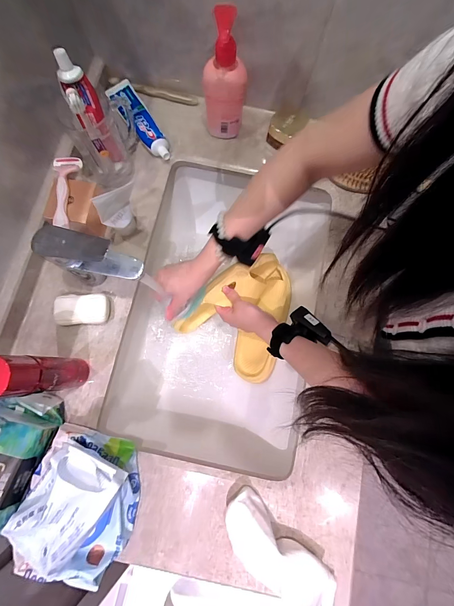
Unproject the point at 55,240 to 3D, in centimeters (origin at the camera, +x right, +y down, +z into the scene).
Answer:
(-21.0, -7.6, 34.5)

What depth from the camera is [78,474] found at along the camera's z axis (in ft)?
1.18

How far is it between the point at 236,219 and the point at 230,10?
26.3cm

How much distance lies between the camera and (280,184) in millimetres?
333

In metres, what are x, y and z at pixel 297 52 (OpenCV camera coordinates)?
(0.113, -0.398, 0.446)

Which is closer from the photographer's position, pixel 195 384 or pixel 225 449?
pixel 225 449

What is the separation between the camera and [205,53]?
469mm

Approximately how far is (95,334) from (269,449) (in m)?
0.36

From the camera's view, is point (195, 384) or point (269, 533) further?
point (195, 384)

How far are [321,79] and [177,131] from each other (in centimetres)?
26.7

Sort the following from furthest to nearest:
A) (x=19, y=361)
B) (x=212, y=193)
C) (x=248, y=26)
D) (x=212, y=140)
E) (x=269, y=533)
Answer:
1. (x=212, y=193)
2. (x=212, y=140)
3. (x=248, y=26)
4. (x=269, y=533)
5. (x=19, y=361)

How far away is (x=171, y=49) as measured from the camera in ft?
1.56

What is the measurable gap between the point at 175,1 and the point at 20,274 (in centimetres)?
47.8

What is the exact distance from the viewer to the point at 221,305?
0.54 metres

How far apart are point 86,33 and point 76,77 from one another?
20.8 cm

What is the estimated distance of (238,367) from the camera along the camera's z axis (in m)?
0.58

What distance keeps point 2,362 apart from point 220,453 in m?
0.36

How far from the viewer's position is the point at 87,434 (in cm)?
40.2

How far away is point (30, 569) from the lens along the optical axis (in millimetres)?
348

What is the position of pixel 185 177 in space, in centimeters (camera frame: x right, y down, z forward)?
(-8.7, -26.7, 59.7)

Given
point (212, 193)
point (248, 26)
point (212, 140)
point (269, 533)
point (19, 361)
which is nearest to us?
point (19, 361)

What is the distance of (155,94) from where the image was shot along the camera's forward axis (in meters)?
0.56
